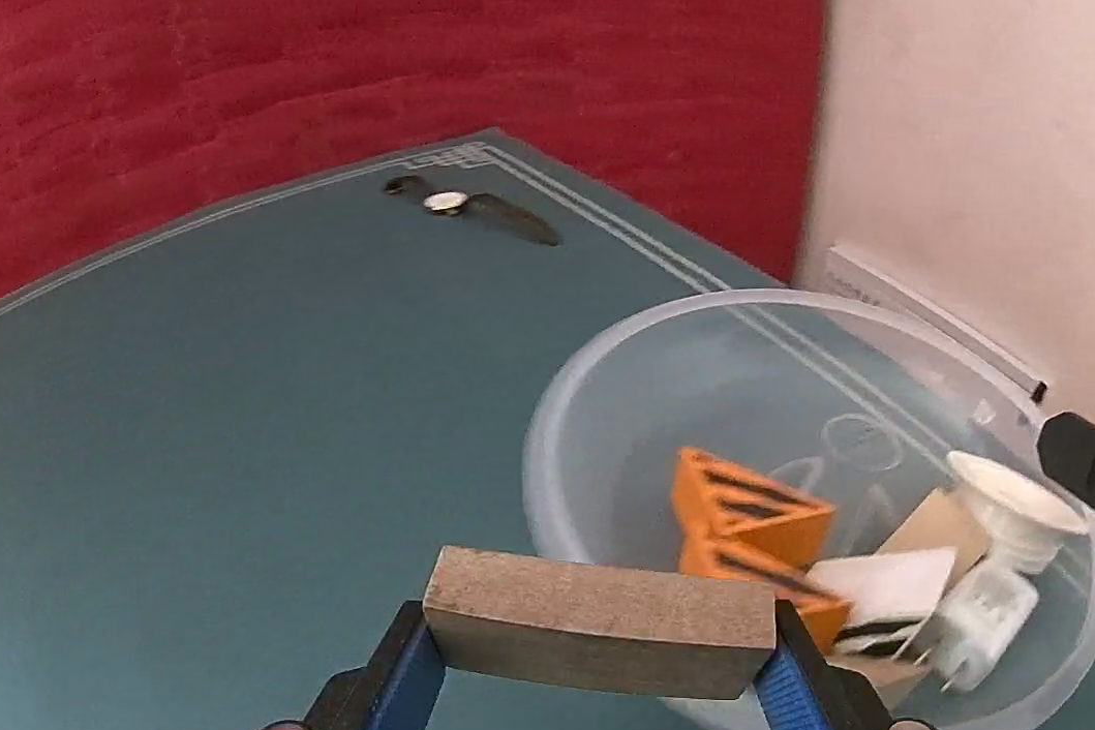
How long would the brown wooden block at (521,616) be if I held it up to a ruler (millimetres)? Digits only.
=> 58
I'd like the distance from the camera to the brown wooden block at (521,616). Answer in millimetres. Digits only.
=> 99
